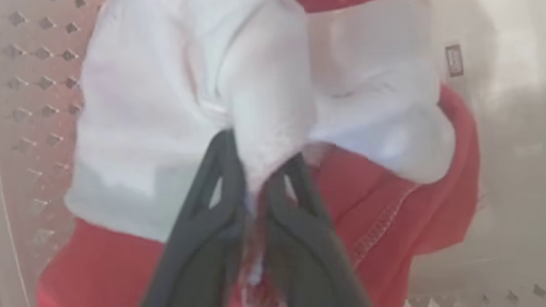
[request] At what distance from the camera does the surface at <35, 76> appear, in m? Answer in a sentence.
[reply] The camera sees the surface at <35, 76> at a depth of 0.210 m.
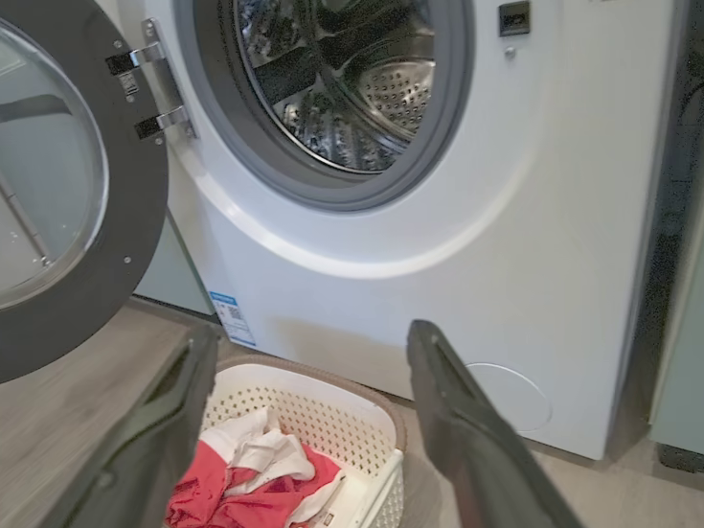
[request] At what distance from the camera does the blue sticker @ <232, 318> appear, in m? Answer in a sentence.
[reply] The camera sees the blue sticker @ <232, 318> at a depth of 0.789 m.
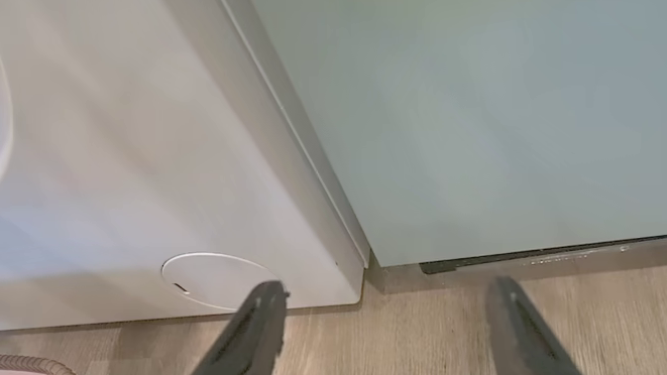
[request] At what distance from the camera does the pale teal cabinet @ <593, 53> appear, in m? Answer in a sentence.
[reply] The camera sees the pale teal cabinet @ <593, 53> at a depth of 0.238 m.
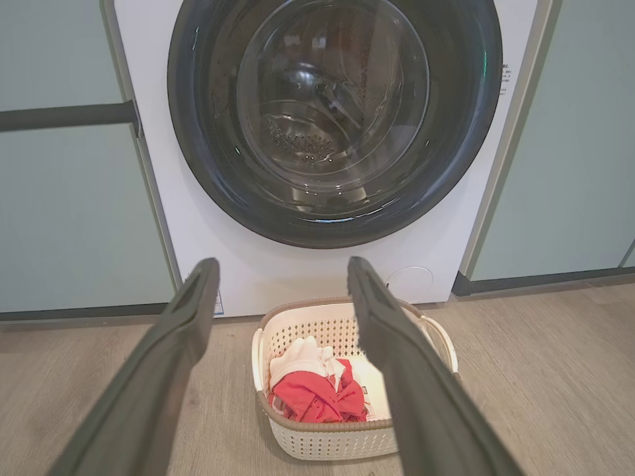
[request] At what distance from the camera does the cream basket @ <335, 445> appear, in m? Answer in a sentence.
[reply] The camera sees the cream basket @ <335, 445> at a depth of 0.468 m.
